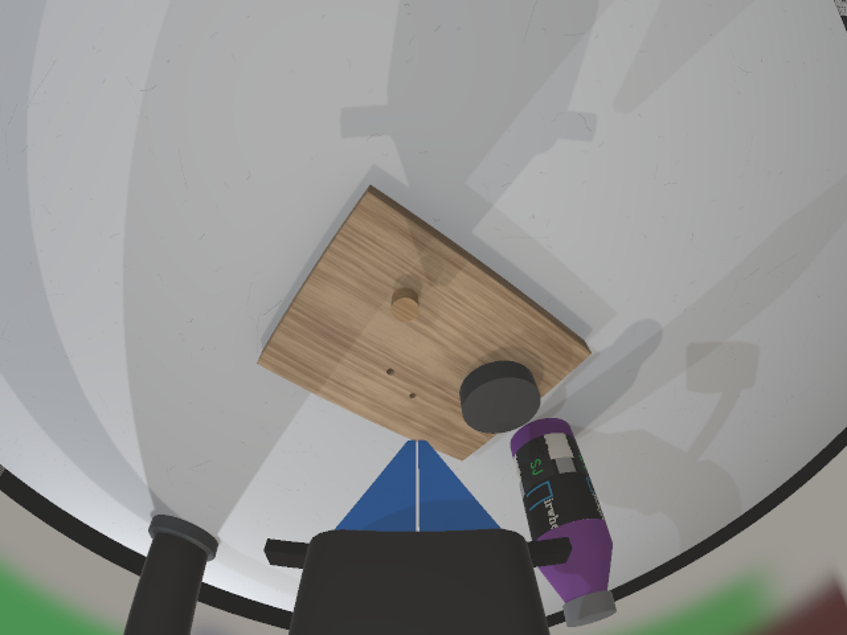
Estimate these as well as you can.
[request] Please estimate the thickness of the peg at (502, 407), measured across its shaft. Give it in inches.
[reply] 1.8 inches
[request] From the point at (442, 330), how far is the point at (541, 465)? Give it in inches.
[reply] 4.6 inches
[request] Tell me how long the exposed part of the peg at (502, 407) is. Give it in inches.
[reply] 0.6 inches
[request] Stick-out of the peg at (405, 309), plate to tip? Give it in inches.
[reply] 0.4 inches
